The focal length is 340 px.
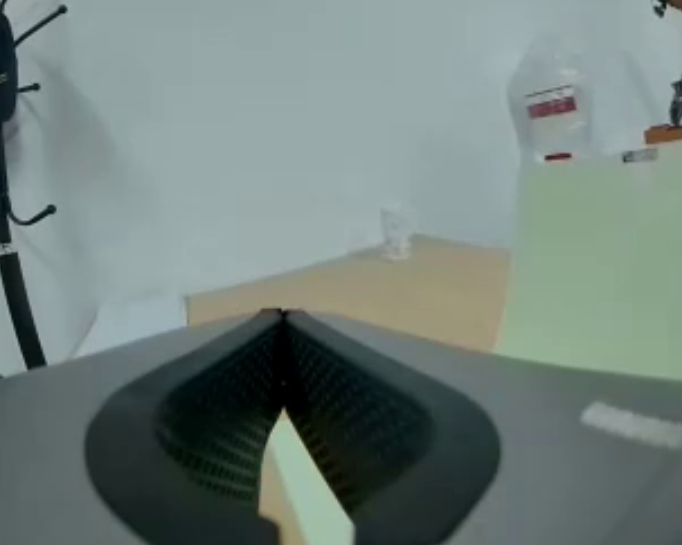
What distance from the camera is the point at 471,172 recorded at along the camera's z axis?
1.21 metres

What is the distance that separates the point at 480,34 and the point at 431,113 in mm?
466

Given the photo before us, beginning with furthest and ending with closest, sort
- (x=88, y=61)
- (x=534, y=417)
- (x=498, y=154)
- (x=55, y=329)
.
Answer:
1. (x=498, y=154)
2. (x=55, y=329)
3. (x=88, y=61)
4. (x=534, y=417)

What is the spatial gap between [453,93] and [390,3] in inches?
15.69

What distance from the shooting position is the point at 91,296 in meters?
0.78

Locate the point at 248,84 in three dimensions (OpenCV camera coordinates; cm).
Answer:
(-24.7, -50.7, 80.6)

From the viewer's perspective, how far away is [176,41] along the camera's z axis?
69.1 cm

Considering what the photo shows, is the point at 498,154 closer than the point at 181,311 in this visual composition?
No

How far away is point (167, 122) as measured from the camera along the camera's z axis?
74.6 centimetres

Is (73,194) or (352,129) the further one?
(352,129)

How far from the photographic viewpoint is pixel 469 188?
1215 millimetres

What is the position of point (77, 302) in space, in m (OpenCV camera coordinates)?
(-0.677, 0.129, 0.771)

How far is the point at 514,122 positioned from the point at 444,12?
53.5 cm

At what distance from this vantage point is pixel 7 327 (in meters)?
0.70

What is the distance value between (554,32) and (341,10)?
1.25 meters

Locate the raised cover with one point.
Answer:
(653, 257)

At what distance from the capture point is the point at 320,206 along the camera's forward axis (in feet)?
3.22

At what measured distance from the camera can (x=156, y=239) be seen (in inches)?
32.13
